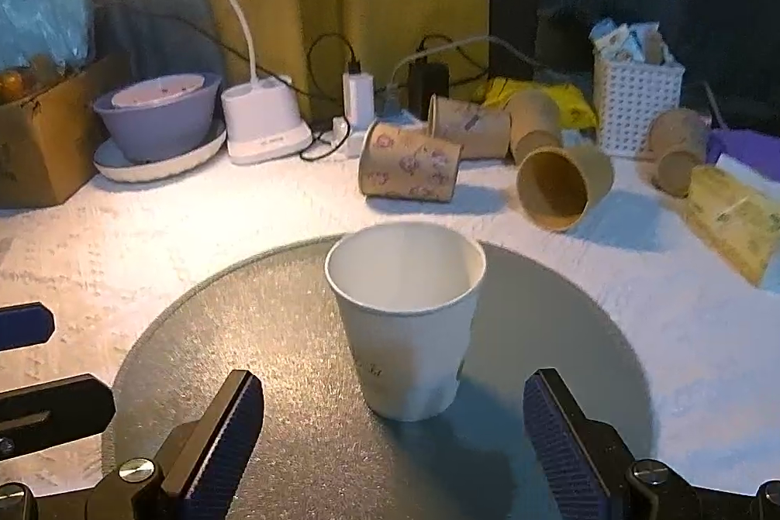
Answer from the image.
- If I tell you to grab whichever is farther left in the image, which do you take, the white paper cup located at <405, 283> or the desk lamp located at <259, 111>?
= the desk lamp
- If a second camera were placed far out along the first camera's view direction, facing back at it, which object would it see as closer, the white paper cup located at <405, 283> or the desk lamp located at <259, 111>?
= the desk lamp
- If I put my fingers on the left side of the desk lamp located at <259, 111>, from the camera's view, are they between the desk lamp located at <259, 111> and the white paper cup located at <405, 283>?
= no
